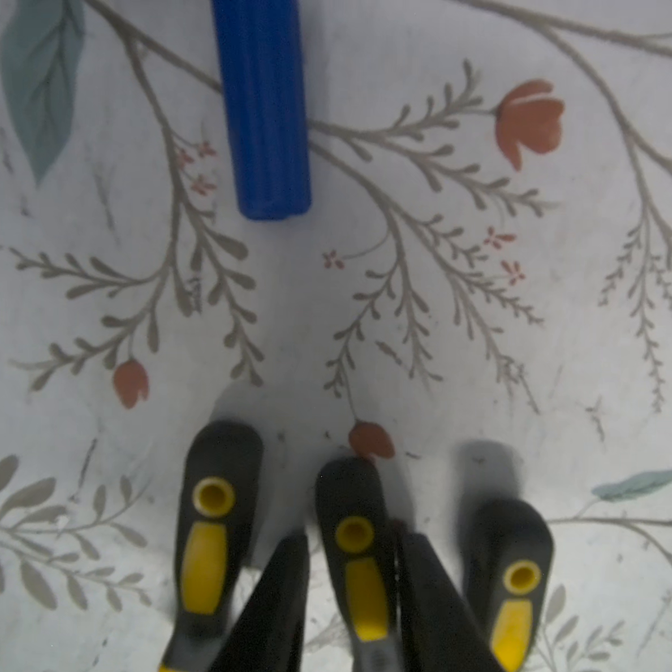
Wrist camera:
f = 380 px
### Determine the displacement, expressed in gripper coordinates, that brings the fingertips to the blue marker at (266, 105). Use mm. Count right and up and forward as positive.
-14, 92, 12

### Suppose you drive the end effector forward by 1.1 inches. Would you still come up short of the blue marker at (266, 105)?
no

